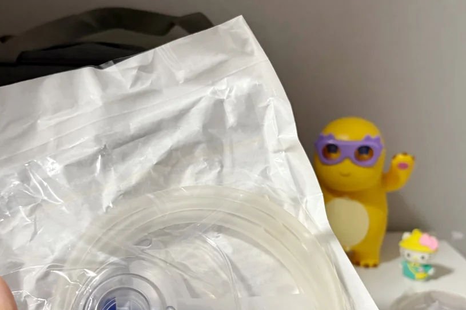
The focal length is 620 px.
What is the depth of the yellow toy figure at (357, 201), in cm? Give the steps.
Endpoints: (363, 118), (363, 267)
Actual size ≈ 15.0 cm
Apparent size = 267 - 118 = 149 px
Depth = focal length * actual size / apparent size = 620 * 15.0 / 149 = 62.4 cm
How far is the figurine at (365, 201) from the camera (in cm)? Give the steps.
Endpoints: (362, 118), (362, 267)
Actual size ≈ 15.1 cm
Apparent size = 267 - 118 = 149 px
Depth = focal length * actual size / apparent size = 620 * 15.1 / 149 = 62.8 cm
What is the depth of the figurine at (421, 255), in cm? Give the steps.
Endpoints: (418, 229), (418, 281)
Actual size ≈ 5.0 cm
Apparent size = 281 - 229 = 52 px
Depth = focal length * actual size / apparent size = 620 * 5.0 / 52 = 59.6 cm
